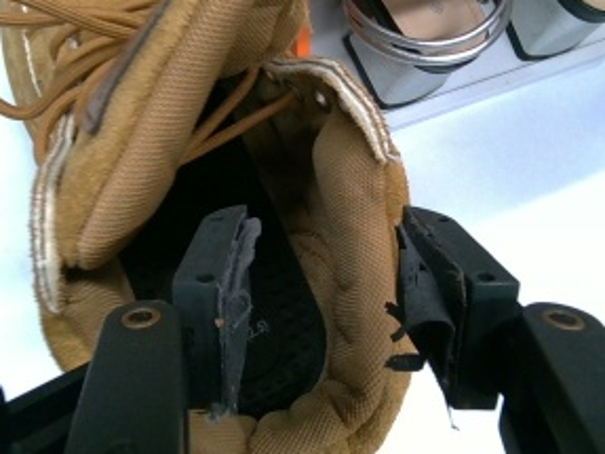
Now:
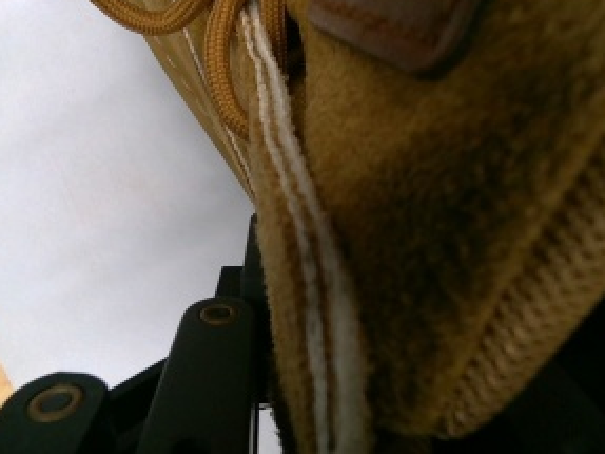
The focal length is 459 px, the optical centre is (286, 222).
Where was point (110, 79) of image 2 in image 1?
[2, 167]
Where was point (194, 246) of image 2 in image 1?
hidden
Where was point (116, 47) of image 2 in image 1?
[11, 145]
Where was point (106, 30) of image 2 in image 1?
[5, 132]
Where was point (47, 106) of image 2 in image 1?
out of view
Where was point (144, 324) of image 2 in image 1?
out of view
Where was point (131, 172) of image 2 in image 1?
[7, 239]
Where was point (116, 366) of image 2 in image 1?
out of view
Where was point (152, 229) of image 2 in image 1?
[18, 286]
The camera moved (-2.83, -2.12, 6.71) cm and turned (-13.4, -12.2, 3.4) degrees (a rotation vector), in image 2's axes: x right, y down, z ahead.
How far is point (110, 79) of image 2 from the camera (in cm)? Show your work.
Same point in image 1: (2, 167)
Lens distortion: small
Without the rotation = (2, 167) rotated by (13.4, 12.2, -3.4) degrees = (107, 78)
Shift in x = 107 - 110 = -3 px, too small to triangulate
Depth by eye ~ 18.3 cm
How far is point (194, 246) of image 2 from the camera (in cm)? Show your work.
Same point in image 1: hidden, so can't triangulate
Depth by eye ~ 18.8 cm
